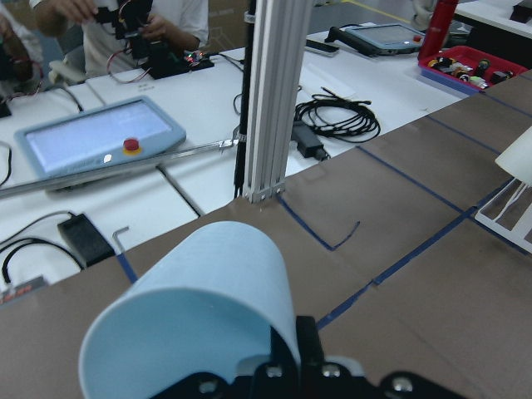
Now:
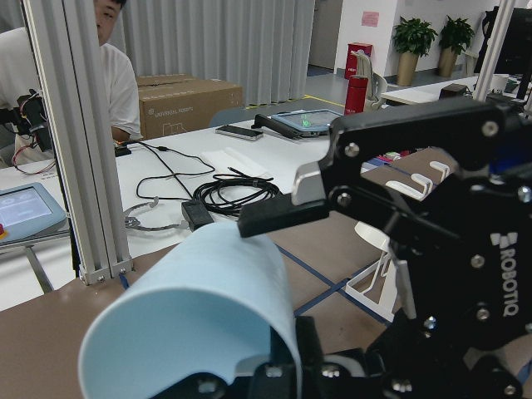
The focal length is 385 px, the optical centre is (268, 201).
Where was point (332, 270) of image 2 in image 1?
[459, 198]
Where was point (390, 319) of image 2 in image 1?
[521, 245]
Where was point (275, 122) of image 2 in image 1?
[351, 37]
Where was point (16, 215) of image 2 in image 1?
[140, 130]
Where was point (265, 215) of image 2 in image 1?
moved
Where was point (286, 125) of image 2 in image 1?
[363, 42]
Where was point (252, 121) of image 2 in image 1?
[324, 34]
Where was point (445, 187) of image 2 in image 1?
moved
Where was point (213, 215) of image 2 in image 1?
[318, 138]
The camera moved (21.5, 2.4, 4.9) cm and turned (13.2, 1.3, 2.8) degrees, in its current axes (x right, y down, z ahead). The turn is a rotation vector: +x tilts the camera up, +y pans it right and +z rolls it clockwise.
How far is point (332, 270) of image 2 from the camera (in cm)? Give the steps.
In image 1: (459, 198)
Lens distortion: small
With the camera's turn undone = (459, 198) rotated by (-13.2, -1.3, -2.8) degrees = (454, 278)
Parallax in x = 454 − 332 = 122 px
Pixels from centre = 454 − 268 = 186 px
Depth = (focal length × move right − pixels from centre × move ahead) ÷ parallax = (385 × 21.5 − 186 × 4.9) ÷ 122 = (8277.5 − 911.4) ÷ 122 = 7366.1 ÷ 122 = 60.4 cm
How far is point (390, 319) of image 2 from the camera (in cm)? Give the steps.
In image 1: (521, 245)
Lens distortion: small
With the camera's turn undone = (521, 245) rotated by (-13.2, -1.3, -2.8) degrees = (525, 325)
Parallax in x = 525 − 390 = 135 px
Pixels from centre = 525 − 268 = 257 px
Depth = (focal length × move right − pixels from centre × move ahead) ÷ parallax = (385 × 21.5 − 257 × 4.9) ÷ 135 = (8277.5 − 1259.3) ÷ 135 = 7018.2 ÷ 135 = 52.0 cm
